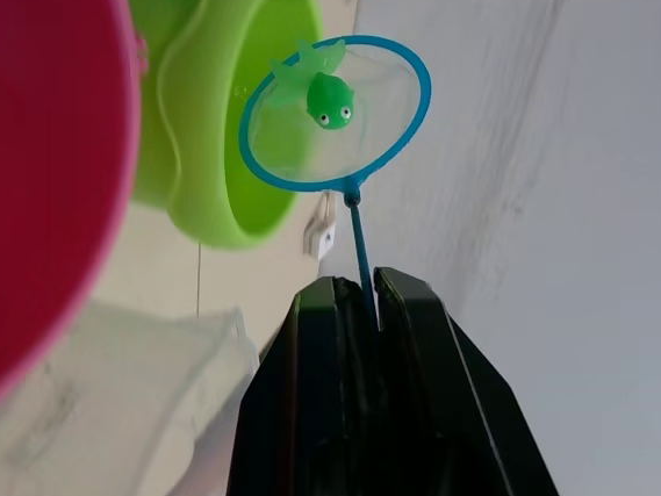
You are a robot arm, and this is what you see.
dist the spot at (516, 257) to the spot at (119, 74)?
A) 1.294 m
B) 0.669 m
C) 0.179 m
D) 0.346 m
B
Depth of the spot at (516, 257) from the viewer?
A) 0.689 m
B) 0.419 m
A
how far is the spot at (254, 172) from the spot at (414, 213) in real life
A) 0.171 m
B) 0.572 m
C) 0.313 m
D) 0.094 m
B
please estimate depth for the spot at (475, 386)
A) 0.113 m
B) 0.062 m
B
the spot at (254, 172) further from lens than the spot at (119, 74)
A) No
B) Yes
B
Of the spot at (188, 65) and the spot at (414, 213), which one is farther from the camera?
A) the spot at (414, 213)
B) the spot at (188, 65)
A
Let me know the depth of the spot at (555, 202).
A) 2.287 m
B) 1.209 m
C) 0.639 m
C
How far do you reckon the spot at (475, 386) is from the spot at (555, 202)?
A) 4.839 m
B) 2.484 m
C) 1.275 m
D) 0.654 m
D
